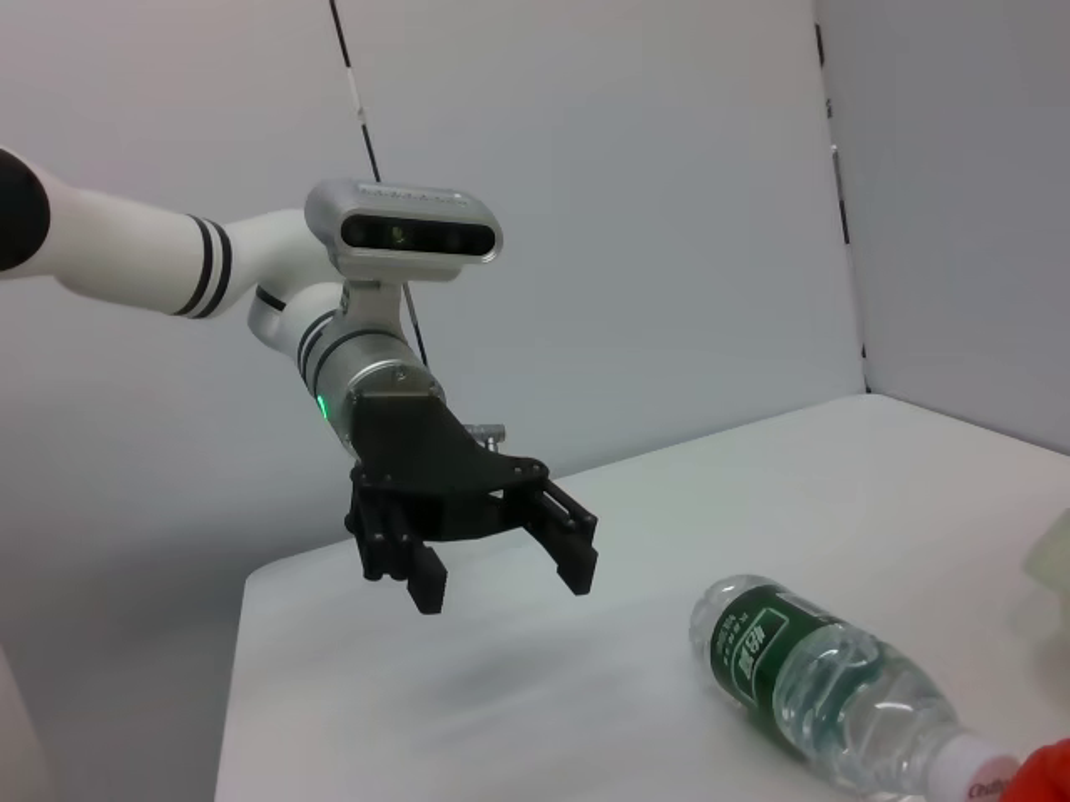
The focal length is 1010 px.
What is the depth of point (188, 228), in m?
0.555
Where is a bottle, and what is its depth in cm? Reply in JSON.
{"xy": [820, 685], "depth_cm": 43.4}
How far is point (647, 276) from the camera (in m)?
0.924
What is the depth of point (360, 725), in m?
0.586
